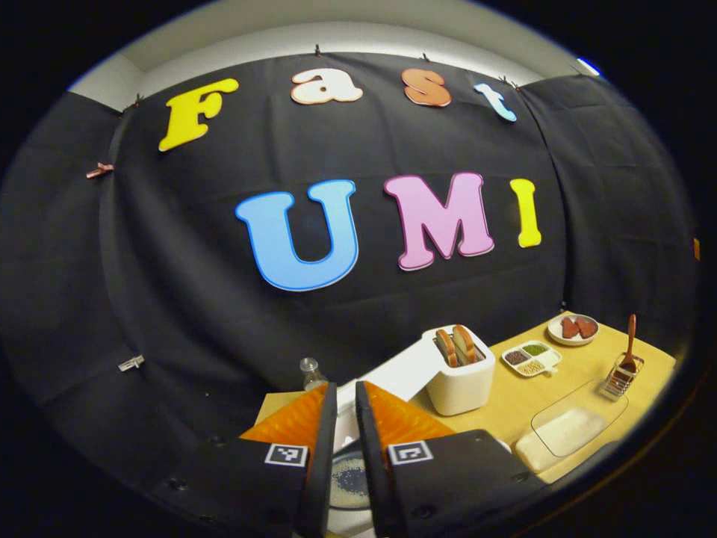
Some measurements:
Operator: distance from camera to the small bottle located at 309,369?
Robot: Roughly 50.8 centimeters.
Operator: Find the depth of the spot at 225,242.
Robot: Estimated at 57.9 centimeters.
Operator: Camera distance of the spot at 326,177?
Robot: The spot at 326,177 sits about 61.0 centimeters away.
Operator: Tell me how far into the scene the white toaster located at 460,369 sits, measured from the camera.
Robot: Its depth is about 39.9 centimeters.
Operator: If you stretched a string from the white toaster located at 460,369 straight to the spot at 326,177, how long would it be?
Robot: About 61.8 centimeters, straight-line.
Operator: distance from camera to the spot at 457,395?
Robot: Roughly 39.7 centimeters.
